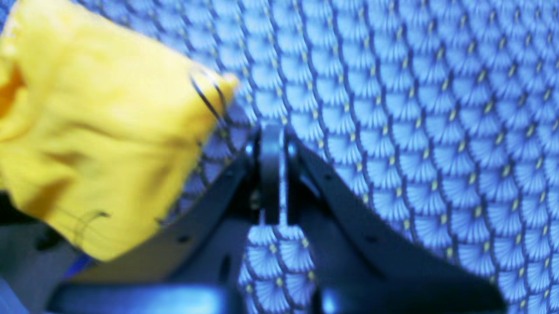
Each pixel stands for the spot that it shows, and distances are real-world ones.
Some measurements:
What's the length of the vector from pixel column 55, row 163 to pixel column 395, row 58? About 297 millimeters
Could you tell me how far apart pixel column 425, row 64 and pixel column 439, row 91 really are? About 26 millimeters
Where along the depth axis is pixel column 395, row 58, counting from the camera? About 207 millimeters
